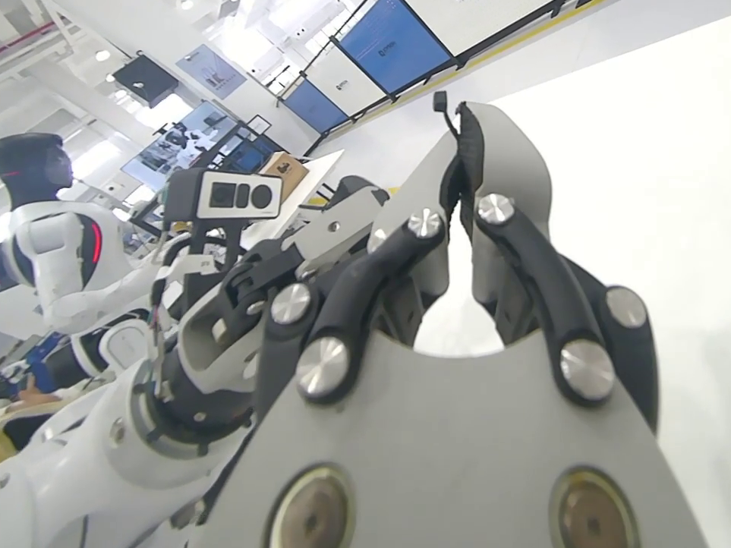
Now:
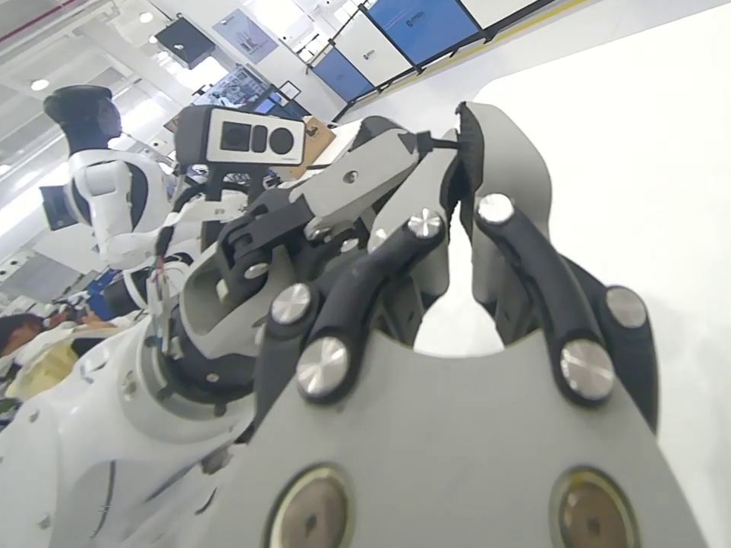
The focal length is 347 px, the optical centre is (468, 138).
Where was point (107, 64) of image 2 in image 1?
[57, 106]
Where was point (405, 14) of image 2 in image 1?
[377, 44]
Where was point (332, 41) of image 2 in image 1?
[303, 73]
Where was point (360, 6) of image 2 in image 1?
[332, 37]
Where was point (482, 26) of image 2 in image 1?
[453, 53]
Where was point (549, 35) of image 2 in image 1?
[519, 60]
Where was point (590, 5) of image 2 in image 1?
[554, 32]
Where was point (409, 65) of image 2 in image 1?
[383, 94]
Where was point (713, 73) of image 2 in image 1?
[668, 103]
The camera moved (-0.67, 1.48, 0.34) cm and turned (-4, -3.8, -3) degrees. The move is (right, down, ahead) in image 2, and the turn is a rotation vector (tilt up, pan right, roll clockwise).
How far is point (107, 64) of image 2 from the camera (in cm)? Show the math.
Match in image 1: (57, 106)
Lens distortion: too large to triangulate
Estimated depth ≈ 460.4 cm
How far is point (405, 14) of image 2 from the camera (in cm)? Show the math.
Match in image 1: (377, 44)
Lens distortion: small
With the camera's turn undone = (377, 44) rotated by (4, 3.8, 3) degrees = (405, 15)
Shift in y = 15 - 14 = 1 px, too small to triangulate
Estimated depth ≈ 340.8 cm
